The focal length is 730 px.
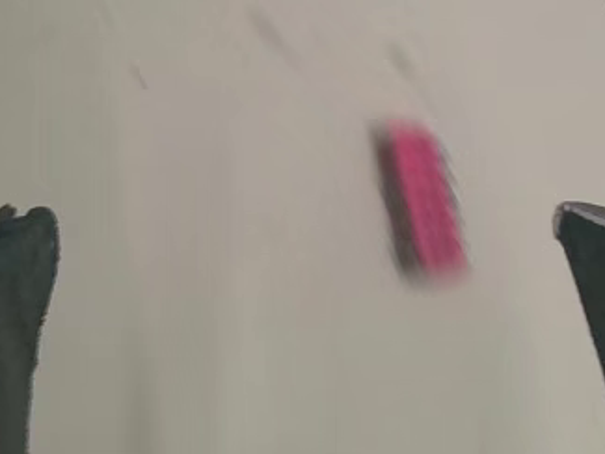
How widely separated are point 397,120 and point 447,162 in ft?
0.07

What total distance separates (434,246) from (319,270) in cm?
3.7

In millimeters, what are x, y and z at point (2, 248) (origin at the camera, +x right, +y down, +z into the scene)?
(-32, 2, 77)

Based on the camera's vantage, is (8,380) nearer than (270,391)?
Yes

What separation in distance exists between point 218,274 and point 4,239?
4.07 inches

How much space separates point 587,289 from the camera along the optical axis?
0.315 feet

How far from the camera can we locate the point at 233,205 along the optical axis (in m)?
0.19

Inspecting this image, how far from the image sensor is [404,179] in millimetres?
218

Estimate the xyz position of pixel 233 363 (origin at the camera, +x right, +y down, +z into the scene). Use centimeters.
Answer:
(-1.6, 3.2, 17.5)

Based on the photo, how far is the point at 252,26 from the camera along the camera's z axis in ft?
0.70

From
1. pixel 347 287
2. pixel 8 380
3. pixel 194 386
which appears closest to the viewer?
pixel 8 380

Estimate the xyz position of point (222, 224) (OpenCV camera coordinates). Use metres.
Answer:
(-0.021, -0.001, 0.186)

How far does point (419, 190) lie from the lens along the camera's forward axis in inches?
8.57

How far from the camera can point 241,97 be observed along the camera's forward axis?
7.98 inches

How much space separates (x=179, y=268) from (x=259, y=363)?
3.0cm

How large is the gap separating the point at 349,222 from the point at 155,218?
58mm

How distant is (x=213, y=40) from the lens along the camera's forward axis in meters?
0.20

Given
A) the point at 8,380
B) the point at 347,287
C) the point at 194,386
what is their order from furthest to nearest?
the point at 347,287 → the point at 194,386 → the point at 8,380

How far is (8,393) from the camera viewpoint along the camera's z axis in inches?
3.08

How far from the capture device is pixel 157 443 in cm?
15.9

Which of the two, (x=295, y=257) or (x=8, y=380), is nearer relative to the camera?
(x=8, y=380)
